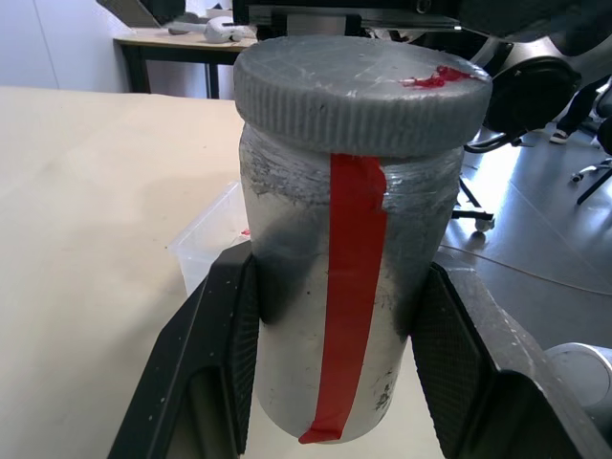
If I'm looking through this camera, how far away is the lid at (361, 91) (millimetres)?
57 mm
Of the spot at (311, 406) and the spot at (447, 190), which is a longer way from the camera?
The spot at (311, 406)
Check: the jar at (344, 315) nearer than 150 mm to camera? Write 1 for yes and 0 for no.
1
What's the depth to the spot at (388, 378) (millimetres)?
93 mm
